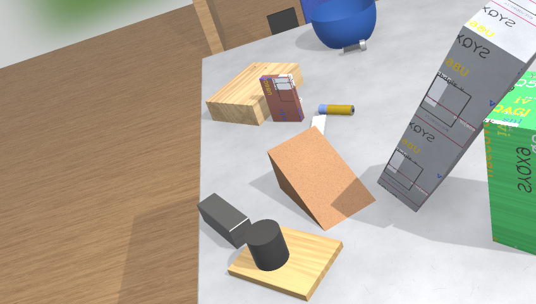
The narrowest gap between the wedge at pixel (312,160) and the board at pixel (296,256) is 1.4 cm.
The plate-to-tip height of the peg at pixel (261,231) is 3.5 cm.
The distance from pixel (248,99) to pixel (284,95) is 6.8 cm.
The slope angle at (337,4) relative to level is 88 deg.
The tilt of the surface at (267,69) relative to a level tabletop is 1 deg.
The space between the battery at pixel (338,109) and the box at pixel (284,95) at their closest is 2.2 cm.
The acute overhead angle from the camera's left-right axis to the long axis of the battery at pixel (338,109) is 31 deg.
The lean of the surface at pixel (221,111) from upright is 0 deg.
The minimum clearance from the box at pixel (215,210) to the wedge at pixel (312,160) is 5.9 cm.
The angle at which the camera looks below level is 31 deg.
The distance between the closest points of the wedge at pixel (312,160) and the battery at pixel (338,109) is 10.1 cm.
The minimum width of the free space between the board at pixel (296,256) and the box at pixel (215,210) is 0.5 cm.
